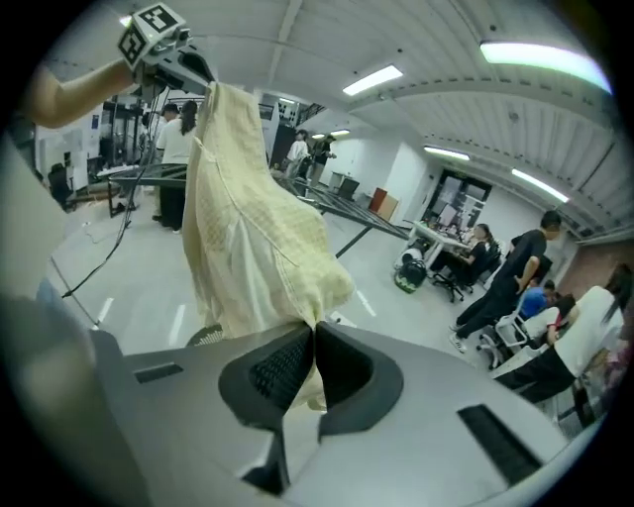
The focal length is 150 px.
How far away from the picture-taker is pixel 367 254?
2.43m

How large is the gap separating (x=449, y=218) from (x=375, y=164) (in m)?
2.75

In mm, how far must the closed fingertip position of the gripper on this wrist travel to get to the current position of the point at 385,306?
1657

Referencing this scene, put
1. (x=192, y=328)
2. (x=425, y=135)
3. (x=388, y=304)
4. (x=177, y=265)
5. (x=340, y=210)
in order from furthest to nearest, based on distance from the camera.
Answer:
1. (x=425, y=135)
2. (x=388, y=304)
3. (x=177, y=265)
4. (x=192, y=328)
5. (x=340, y=210)

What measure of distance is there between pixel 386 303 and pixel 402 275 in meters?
0.50

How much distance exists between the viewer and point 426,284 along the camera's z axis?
2.12 m

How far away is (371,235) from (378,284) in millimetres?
1940

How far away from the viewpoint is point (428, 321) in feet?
4.60

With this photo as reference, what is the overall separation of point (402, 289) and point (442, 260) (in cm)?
115.5

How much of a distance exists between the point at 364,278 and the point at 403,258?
2.637 feet

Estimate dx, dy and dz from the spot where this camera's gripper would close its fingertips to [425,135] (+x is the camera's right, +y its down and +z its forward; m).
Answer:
(3.011, -3.225, 2.876)

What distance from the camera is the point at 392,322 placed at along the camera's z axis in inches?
51.10

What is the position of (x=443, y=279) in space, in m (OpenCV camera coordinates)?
(2.331, 0.548, 2.254)

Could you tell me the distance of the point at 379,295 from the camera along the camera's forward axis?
160.8 centimetres

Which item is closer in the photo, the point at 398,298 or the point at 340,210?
the point at 340,210

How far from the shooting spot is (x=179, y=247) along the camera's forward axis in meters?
1.36

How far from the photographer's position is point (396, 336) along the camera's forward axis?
1.16m

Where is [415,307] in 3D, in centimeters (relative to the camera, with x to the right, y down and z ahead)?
(120.7, 70.2, 157.2)

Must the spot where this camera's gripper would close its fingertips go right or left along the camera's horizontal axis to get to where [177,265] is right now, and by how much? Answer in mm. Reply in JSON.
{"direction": "left", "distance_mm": 1343}

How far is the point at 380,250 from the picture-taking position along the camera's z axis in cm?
279.2

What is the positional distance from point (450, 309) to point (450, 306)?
8.3 centimetres

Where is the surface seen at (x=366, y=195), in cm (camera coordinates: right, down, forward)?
(143.6, -158.2, 409.8)

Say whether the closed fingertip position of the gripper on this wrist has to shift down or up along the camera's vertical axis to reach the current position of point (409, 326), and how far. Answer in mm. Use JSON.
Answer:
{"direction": "down", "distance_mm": 727}

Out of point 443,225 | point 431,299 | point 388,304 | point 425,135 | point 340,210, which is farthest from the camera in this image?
point 425,135

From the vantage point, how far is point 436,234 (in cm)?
183.9

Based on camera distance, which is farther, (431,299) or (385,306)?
(431,299)

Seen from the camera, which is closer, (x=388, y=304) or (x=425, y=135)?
(x=388, y=304)
